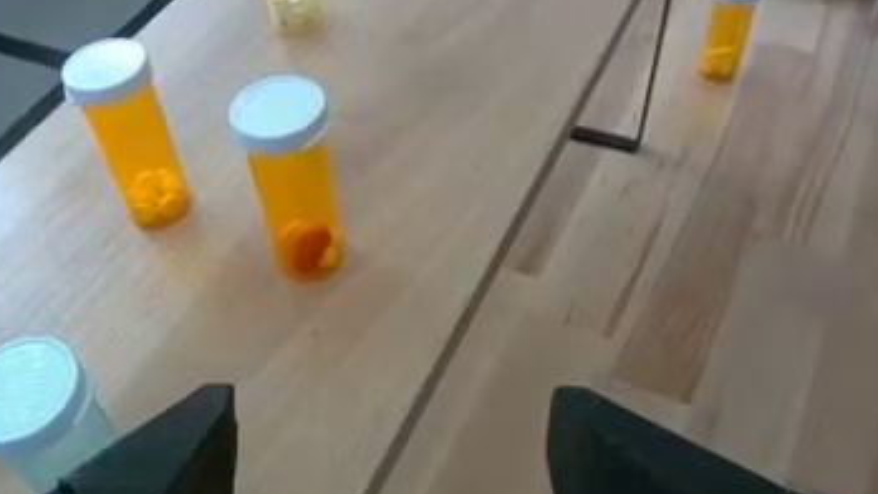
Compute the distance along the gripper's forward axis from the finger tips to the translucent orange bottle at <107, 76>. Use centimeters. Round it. roughly 15cm
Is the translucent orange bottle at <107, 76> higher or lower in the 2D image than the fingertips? higher
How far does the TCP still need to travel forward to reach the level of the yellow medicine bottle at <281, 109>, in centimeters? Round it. roughly 13cm
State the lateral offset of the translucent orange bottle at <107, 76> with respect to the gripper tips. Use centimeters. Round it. 8cm left
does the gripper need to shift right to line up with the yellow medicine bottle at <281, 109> no
